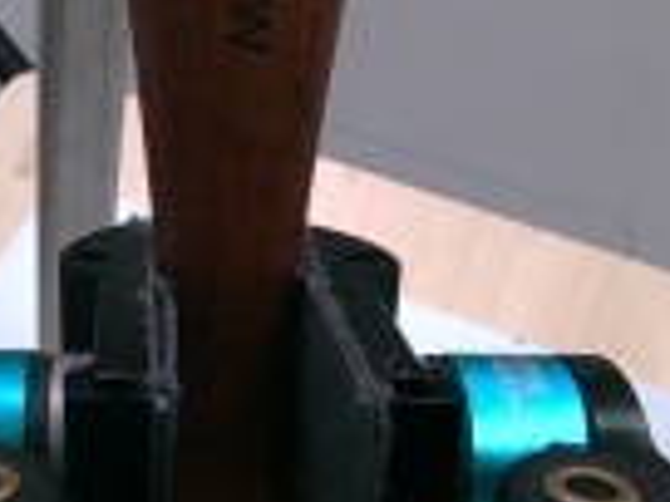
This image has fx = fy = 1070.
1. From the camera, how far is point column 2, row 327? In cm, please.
Somewhere near 49.3 cm.
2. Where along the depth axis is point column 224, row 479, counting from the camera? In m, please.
The depth is 0.104 m.
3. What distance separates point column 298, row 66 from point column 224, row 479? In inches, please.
1.6 in or so.
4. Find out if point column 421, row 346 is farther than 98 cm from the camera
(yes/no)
No
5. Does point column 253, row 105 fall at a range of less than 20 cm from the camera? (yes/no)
Yes
